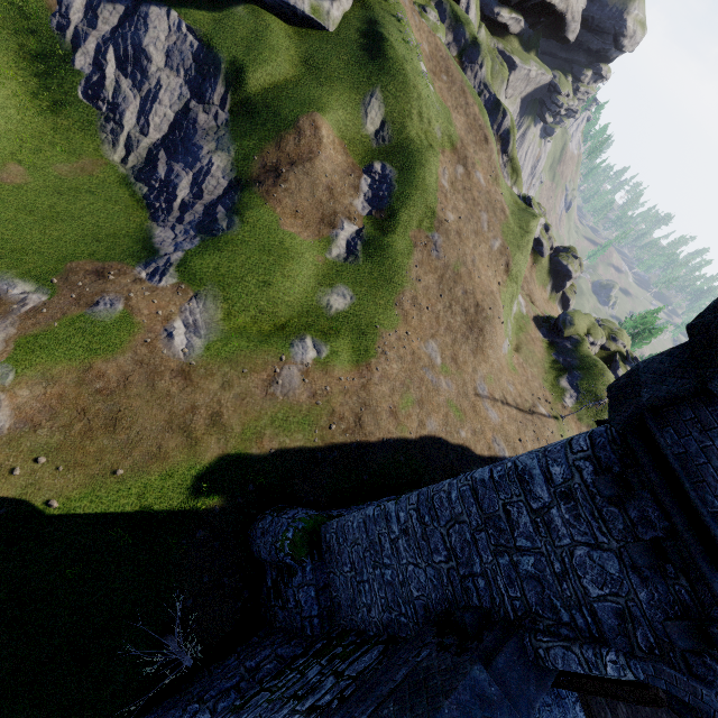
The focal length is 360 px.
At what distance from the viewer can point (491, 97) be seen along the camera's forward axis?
154 feet

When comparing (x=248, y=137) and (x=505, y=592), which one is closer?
(x=505, y=592)

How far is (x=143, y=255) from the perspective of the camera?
22.3m

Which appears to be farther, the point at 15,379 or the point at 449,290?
the point at 449,290

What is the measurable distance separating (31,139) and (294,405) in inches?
1010

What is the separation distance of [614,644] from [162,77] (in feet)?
126

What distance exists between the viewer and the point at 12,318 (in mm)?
16625

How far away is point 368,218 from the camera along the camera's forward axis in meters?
29.3

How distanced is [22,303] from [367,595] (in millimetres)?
20369

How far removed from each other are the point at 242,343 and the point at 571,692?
61.4 ft

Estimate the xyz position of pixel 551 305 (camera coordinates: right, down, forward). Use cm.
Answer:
(3085, -854, 5756)

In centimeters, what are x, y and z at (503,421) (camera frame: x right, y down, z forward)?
(1088, 470, 2709)

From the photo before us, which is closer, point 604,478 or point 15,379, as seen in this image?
point 604,478

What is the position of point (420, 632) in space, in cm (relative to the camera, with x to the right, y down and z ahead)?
(144, 643, 845)

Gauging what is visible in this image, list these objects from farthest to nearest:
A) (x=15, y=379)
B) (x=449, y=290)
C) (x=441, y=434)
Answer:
(x=449, y=290), (x=441, y=434), (x=15, y=379)

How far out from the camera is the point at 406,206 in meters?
30.0

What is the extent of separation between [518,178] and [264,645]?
57.6 m

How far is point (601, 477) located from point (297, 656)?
1177 cm

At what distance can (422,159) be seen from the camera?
105 ft

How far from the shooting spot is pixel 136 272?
69.4 ft

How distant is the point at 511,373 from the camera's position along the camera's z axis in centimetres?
3203

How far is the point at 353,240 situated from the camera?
91.7 feet

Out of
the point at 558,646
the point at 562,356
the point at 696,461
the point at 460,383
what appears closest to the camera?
the point at 696,461
